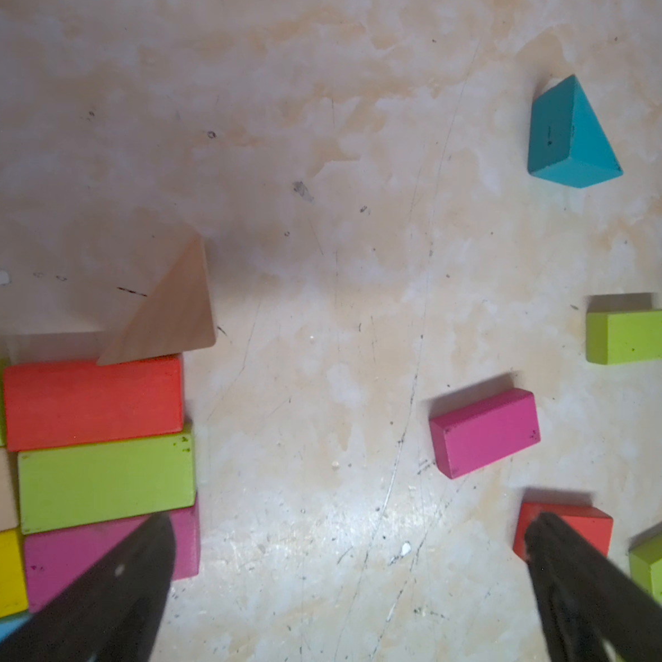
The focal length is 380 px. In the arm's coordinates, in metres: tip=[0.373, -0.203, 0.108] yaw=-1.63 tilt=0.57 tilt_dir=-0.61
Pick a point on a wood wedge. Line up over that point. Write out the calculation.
Wood wedge: pixel (170, 308)
Where the gripper would land: (287, 432)
Offset right in the image ~ -0.049 m
Offset up in the image ~ 0.055 m
Image right, in the arm's axes = (cos(yaw), sin(yaw)) = (cos(-1.63), sin(-1.63)) = (-0.059, -0.998)
Image up, in the arm's axes = (-sin(yaw), cos(yaw)) = (0.998, -0.059)
Move = offset right * image right + offset up * image up = -0.049 * (-0.059, -0.998) + 0.055 * (0.998, -0.059) = (0.058, 0.046) m
Goal = tip + move = (0.373, -0.203) + (0.058, 0.046) = (0.431, -0.157) m
Distance to move = sqrt(0.058**2 + 0.046**2) = 0.074 m
Lined up before moving (within 0.02 m)? 0.074 >= 0.02, so no
